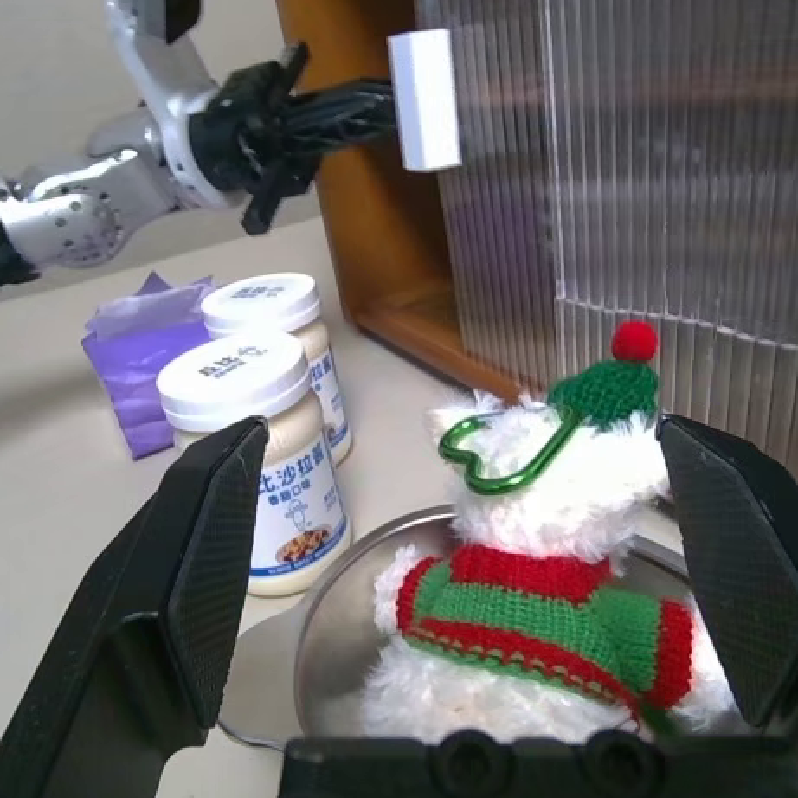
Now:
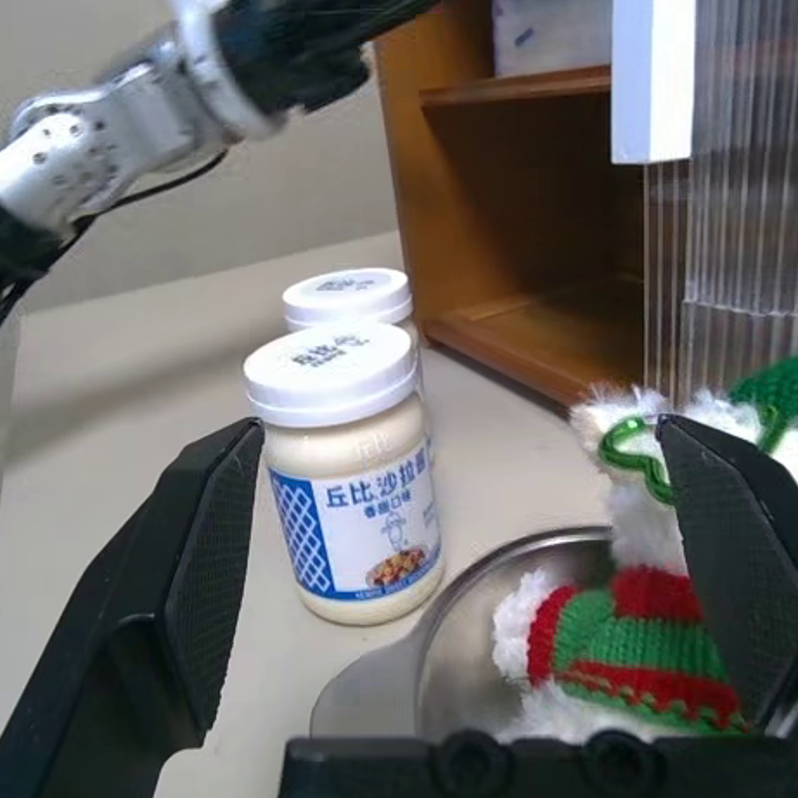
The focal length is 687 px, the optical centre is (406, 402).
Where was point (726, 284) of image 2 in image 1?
[583, 285]
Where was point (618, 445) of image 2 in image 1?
[455, 442]
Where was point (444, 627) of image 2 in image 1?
[328, 596]
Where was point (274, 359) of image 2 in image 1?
[184, 371]
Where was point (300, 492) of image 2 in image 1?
hidden
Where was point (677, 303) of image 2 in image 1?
[551, 299]
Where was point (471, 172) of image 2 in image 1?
[386, 168]
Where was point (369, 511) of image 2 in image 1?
[273, 499]
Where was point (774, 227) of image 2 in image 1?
[614, 238]
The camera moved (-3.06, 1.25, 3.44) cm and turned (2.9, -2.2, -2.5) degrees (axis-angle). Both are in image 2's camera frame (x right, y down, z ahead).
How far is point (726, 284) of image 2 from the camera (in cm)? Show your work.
Match in image 1: (583, 285)
Lens distortion: small
Without the rotation = (583, 285) rotated by (-2.9, 2.2, 2.5) degrees = (614, 328)
Disparity in x = 614 − 726 = -112 px
Pixels from centre = 614 − 406 = 208 px
Depth = (focal length × move right − pixels from centre × move ahead) / disparity = (687 × (-3.06) − 208 × 3.44) / (-112) = (-2102.22 − 715.52) / (-112) = -2817.74 / (-112) = 25.2 cm
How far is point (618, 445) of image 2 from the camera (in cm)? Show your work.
Match in image 1: (455, 442)
Lens distortion: small
Without the rotation = (455, 442) rotated by (-2.9, 2.2, 2.5) degrees = (479, 480)
Disparity in x = 479 − 618 = -139 px
Pixels from centre = 479 − 406 = 73 px
Depth = (focal length × move right − pixels from centre × move ahead) / disparity = (687 × (-3.06) − 73 × 3.44) / (-139) = (-2102.22 − 251.12) / (-139) = -2353.34 / (-139) = 16.9 cm
